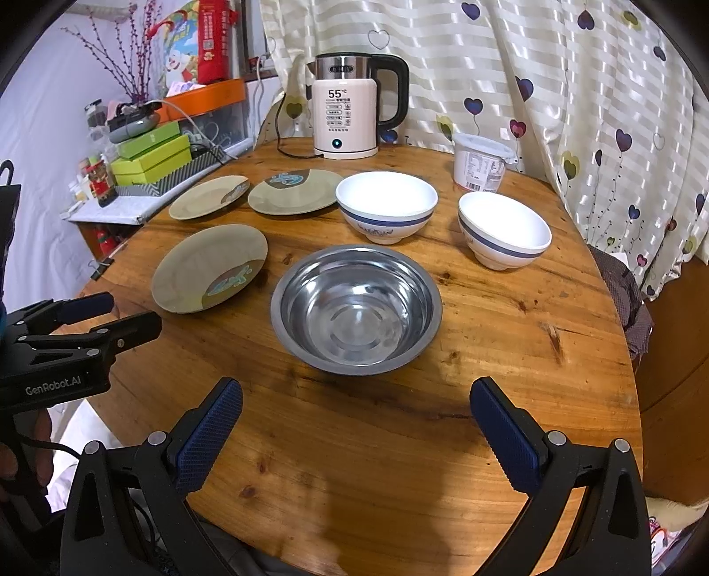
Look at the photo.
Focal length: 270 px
<question>Along the viewing direction, how far away is the spot at (278, 229)?</question>
<answer>Around 0.338 metres</answer>
<question>whether the spot at (568, 275) is farther from the viewer than the spot at (162, 197)
Reply YES or NO.</question>
<answer>NO</answer>
<question>depth of the spot at (162, 312) relative to the spot at (277, 378), how much more</question>
<answer>Around 0.045 metres</answer>
<question>Tell me how far it is between the spot at (162, 197) and the spot at (162, 312).</question>
<answer>Around 0.396 metres</answer>
<question>What's the distance to the spot at (406, 270) from the camera position?</question>
<answer>Around 0.231 metres</answer>
